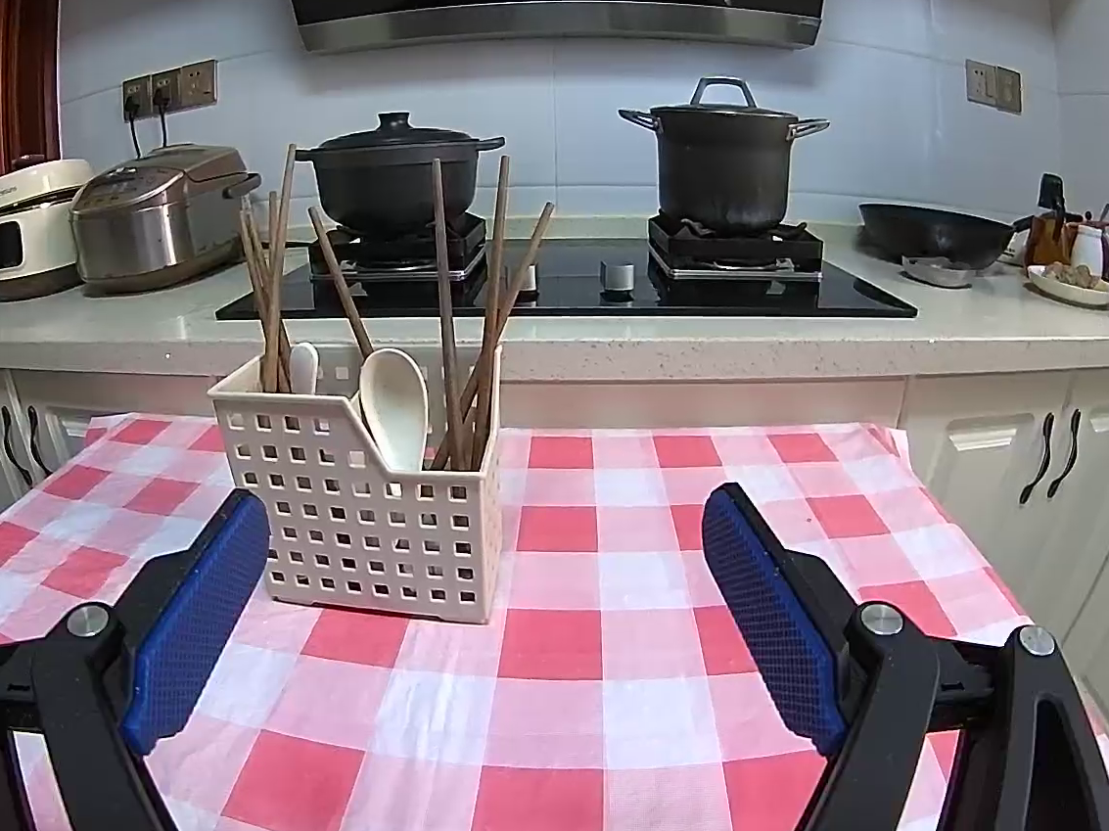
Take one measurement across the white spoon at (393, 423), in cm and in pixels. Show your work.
Real size ≈ 6.6 cm
Edges: (393, 348), (393, 469)
Size in the image = 469 − 348 = 121 px
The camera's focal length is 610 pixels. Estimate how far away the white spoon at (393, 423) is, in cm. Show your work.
Distance = focal length × real size ÷ size in the image = 610 × 6.6 ÷ 121 = 33.3 cm
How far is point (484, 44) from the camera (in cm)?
101.5
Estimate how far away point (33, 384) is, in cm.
66.0
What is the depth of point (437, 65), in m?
1.036
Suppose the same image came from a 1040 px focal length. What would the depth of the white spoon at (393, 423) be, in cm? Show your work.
Distance = focal length × real size ÷ size in the image = 1040 × 6.6 ÷ 121 = 56.7 cm
